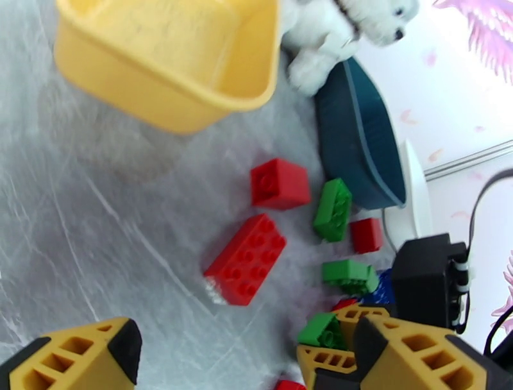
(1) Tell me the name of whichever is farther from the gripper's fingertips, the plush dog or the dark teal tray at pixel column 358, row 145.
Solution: The plush dog.
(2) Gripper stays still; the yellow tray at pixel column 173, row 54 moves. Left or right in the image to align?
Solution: Right.
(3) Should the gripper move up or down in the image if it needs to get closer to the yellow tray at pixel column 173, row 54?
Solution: Up.
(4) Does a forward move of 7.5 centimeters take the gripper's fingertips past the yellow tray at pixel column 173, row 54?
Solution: Nope.
